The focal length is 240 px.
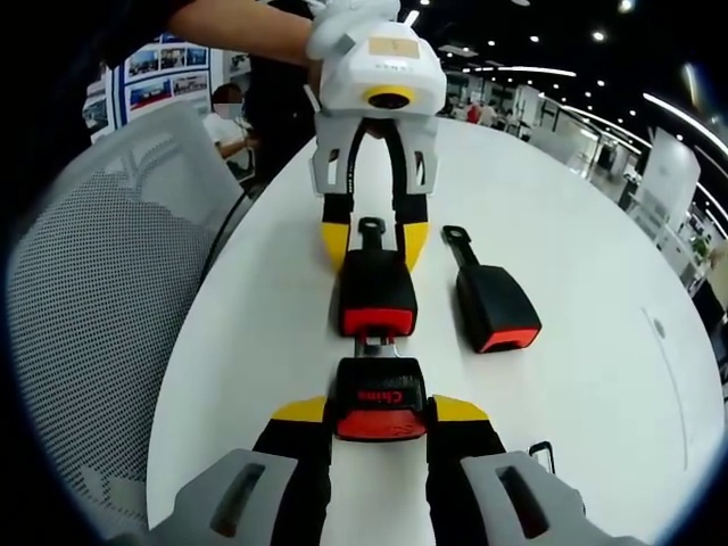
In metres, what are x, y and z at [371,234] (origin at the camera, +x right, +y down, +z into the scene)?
(-0.001, -0.048, 0.237)

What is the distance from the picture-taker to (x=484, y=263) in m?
0.227

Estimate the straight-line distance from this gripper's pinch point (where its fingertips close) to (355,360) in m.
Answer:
0.025

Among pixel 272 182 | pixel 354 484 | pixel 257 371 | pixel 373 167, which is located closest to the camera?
pixel 354 484

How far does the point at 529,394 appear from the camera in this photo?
0.133m

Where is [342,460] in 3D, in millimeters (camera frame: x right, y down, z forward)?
(-16, 99, 107)

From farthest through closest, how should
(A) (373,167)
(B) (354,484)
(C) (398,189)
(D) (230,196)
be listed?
(A) (373,167)
(D) (230,196)
(C) (398,189)
(B) (354,484)

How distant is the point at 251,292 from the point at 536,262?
0.988 ft

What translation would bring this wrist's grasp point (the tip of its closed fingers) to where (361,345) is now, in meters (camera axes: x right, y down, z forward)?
(-0.011, -0.022, 0.024)

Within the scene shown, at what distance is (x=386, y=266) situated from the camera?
0.175m

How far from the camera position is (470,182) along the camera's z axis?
38.4 centimetres

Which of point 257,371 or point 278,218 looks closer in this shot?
point 257,371

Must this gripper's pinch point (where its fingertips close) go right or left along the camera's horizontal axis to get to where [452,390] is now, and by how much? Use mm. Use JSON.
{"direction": "right", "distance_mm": 48}

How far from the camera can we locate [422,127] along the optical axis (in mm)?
154

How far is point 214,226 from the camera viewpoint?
0.780ft

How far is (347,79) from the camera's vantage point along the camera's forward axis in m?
0.085

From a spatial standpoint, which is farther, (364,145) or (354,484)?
(364,145)

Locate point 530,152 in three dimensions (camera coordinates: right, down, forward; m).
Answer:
(0.716, -0.586, 0.801)

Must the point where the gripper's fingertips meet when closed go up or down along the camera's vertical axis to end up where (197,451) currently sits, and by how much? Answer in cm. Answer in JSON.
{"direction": "down", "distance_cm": 4.5}

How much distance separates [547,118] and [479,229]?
6648mm

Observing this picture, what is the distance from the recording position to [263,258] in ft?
0.717

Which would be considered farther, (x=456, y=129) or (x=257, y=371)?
(x=456, y=129)

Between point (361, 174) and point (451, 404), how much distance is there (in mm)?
367

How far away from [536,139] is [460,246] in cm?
166.3

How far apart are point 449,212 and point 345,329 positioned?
0.728ft

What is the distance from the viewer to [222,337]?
0.512ft

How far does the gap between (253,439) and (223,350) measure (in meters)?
0.070
